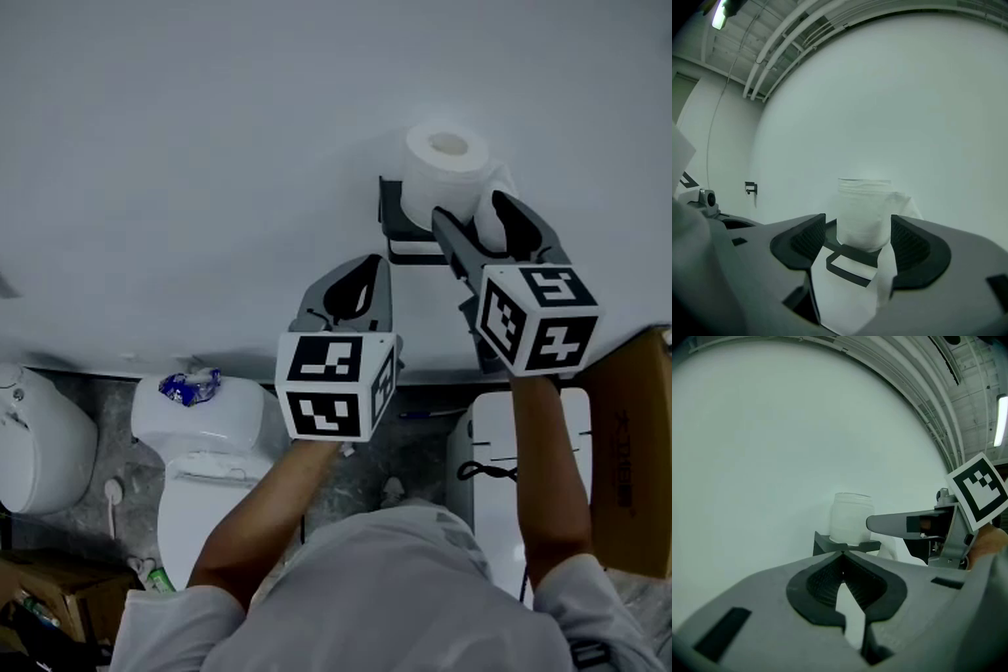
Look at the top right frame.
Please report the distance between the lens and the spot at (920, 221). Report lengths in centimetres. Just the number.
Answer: 5.6
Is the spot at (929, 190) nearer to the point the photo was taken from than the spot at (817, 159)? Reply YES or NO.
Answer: YES
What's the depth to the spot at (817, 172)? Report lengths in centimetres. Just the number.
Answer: 29.4
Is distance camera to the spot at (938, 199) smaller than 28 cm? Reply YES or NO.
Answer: YES
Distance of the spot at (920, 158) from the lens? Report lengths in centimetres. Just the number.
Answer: 14.2
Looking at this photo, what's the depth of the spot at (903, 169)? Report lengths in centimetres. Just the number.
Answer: 15.9
